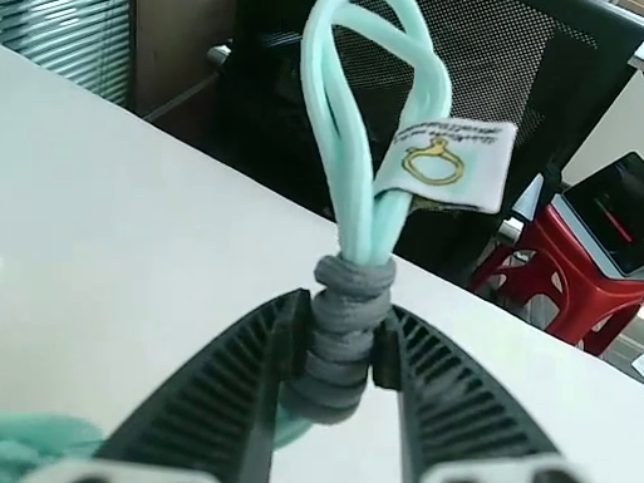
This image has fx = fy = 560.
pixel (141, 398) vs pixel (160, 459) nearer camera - Pixel (160, 459)
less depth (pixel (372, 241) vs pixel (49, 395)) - Pixel (372, 241)
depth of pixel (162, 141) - 0.500 metres
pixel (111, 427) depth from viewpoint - 0.319 metres
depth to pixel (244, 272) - 0.425 metres
